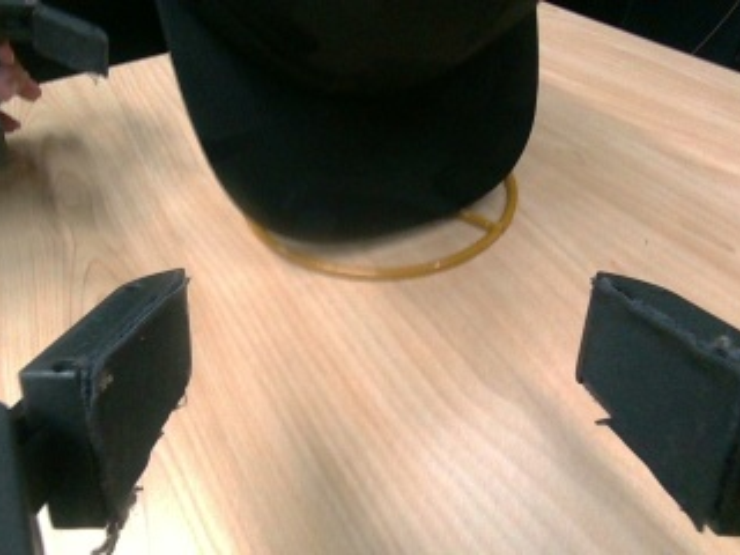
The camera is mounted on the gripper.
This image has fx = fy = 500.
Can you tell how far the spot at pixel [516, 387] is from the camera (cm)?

Maybe 20.4cm.

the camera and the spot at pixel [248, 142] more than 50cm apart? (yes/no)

no

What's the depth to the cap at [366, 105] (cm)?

Roughly 22.3cm.

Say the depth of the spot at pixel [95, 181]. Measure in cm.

It's about 30.2cm away.

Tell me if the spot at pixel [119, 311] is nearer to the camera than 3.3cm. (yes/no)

no

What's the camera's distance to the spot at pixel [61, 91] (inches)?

The camera is 15.4in from the spot at pixel [61, 91].

